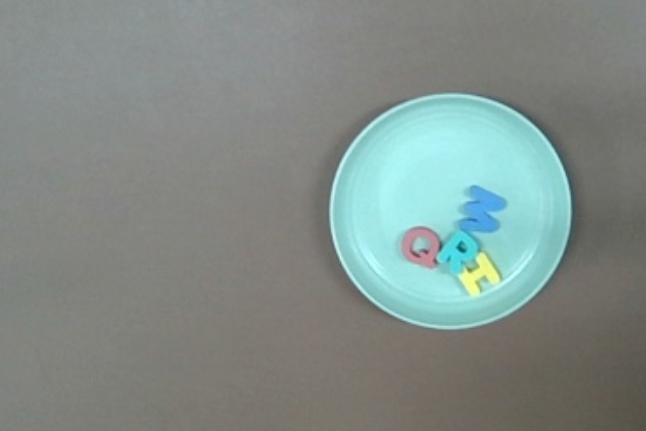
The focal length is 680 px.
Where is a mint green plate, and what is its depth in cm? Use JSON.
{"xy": [407, 174], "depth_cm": 57.9}
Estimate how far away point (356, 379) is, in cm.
62.8
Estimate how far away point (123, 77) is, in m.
0.569
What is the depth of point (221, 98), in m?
0.572
